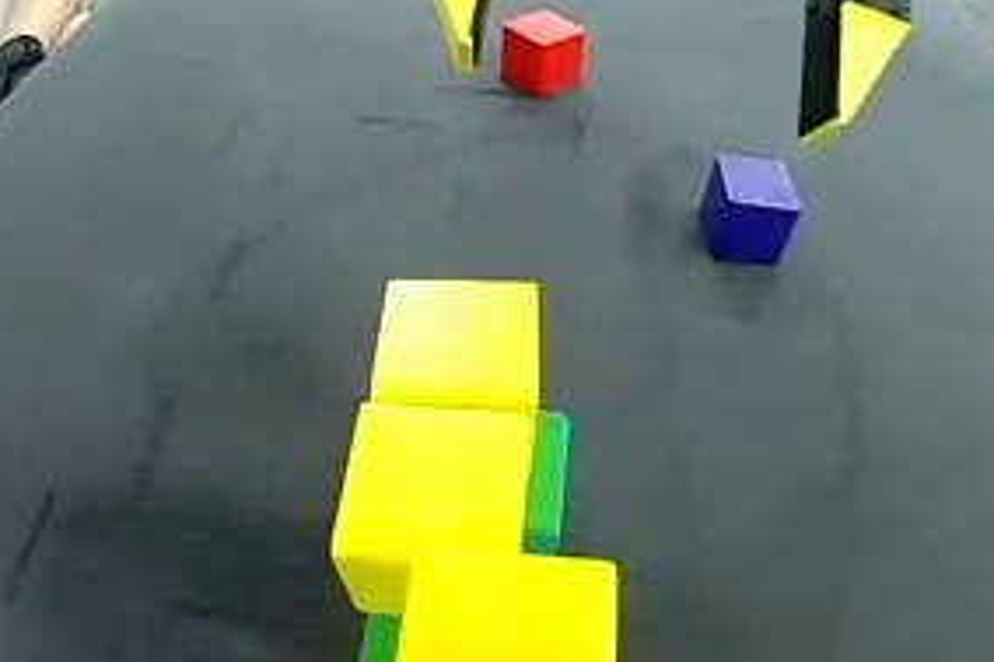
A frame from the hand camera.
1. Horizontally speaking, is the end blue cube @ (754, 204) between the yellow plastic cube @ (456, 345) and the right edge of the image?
Yes.
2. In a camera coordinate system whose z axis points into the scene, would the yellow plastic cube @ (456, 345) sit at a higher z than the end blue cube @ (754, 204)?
No.
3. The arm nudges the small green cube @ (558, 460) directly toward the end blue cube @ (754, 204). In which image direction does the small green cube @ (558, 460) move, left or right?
Right.
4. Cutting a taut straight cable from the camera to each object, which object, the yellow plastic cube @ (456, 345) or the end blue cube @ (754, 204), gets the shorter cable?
The yellow plastic cube.
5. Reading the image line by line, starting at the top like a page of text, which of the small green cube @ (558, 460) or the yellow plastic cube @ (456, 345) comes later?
The small green cube.
